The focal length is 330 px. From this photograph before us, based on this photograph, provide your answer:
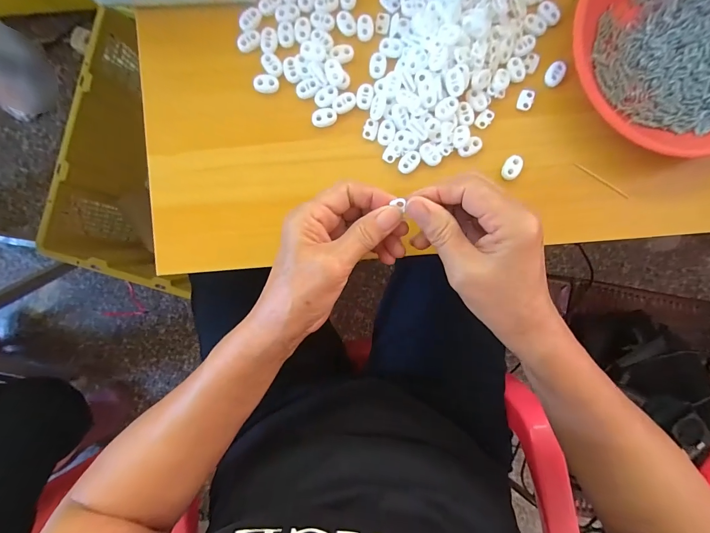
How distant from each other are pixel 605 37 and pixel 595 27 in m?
0.014

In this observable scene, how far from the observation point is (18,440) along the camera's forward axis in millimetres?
518

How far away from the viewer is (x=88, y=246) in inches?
25.55

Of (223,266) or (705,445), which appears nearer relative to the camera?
(223,266)

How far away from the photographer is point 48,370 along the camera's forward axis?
32.75 inches

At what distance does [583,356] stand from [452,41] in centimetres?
27.1

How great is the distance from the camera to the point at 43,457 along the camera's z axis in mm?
543

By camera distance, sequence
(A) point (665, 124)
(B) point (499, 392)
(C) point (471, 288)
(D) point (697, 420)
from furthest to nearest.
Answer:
(D) point (697, 420) > (B) point (499, 392) > (A) point (665, 124) > (C) point (471, 288)

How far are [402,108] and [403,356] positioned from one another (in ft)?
0.883

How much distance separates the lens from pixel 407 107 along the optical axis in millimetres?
296

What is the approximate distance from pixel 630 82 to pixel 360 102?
24.7 cm

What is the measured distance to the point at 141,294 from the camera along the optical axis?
82.1 centimetres

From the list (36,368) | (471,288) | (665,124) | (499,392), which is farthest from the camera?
(36,368)

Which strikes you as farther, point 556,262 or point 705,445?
point 556,262

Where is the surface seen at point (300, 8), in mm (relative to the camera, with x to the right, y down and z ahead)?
(-49, -234, 301)

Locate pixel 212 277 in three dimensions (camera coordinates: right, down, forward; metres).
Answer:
(-0.182, 0.014, 0.422)

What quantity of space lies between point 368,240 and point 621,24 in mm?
316

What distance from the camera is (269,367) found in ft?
0.850

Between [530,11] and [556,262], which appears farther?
[556,262]

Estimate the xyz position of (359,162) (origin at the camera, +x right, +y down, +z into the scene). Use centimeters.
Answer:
(0.5, -9.7, 30.9)

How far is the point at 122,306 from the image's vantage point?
0.842m

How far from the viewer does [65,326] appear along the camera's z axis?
827 mm

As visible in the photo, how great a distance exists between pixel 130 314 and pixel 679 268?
1.392 m
